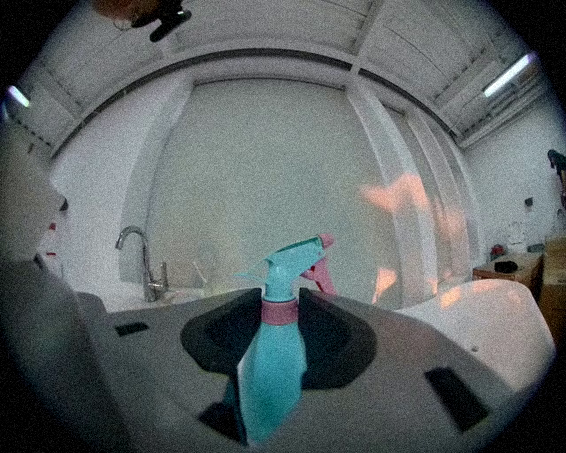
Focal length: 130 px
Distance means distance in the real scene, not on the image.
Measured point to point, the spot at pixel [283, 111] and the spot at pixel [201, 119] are 63 centimeters apart.
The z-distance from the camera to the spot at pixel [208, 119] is 75 centimeters.
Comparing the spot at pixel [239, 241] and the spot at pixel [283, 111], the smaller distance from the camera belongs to the spot at pixel [239, 241].
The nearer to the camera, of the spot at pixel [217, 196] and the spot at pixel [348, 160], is the spot at pixel [217, 196].
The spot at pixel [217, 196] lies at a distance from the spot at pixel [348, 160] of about 87 centimeters.
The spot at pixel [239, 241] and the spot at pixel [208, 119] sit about 92 centimeters from each other.
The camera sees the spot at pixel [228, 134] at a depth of 74 centimeters.
